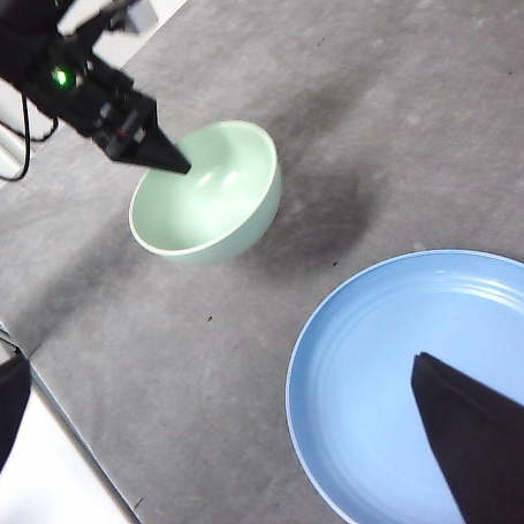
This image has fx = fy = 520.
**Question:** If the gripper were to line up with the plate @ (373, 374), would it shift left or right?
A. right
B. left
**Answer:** A

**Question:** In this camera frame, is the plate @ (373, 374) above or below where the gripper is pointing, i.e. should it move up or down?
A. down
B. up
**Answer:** A

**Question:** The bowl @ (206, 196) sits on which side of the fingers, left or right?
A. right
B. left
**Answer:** B

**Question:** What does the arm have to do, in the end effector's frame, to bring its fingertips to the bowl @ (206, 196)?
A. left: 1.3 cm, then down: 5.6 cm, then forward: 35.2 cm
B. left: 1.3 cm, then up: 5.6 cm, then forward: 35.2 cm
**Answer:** A

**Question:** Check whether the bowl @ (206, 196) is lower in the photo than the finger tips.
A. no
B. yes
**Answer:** A

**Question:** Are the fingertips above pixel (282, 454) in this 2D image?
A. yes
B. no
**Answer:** A

